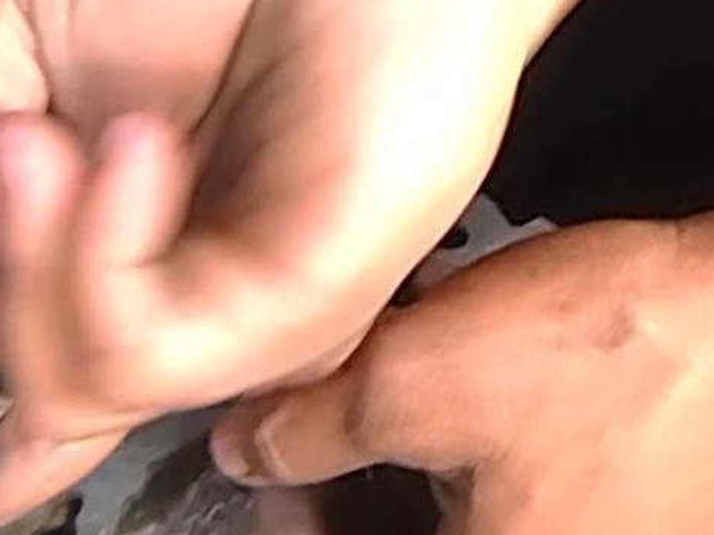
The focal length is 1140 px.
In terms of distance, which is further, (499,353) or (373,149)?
(499,353)

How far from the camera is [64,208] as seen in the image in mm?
171

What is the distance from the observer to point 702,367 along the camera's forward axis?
0.192 meters

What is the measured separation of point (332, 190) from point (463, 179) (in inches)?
0.86

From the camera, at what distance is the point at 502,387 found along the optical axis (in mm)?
195

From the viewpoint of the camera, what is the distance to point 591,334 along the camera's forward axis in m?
0.194

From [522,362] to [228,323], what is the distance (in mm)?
50

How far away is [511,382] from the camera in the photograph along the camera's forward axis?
19.5cm

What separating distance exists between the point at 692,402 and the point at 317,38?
3.26 inches

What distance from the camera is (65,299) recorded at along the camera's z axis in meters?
0.173

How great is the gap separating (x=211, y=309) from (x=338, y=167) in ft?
0.096

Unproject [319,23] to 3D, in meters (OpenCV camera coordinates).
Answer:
(-0.006, -0.038, 0.175)

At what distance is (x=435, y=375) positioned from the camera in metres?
0.196

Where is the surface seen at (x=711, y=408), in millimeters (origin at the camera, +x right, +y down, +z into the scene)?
(55, 22, 194)

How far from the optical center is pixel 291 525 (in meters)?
0.253

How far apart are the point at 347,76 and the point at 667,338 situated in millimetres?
66

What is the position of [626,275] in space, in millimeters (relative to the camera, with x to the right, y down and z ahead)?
(43, 1, 197)

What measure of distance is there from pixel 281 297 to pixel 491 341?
39 mm

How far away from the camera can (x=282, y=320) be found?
17.9 centimetres
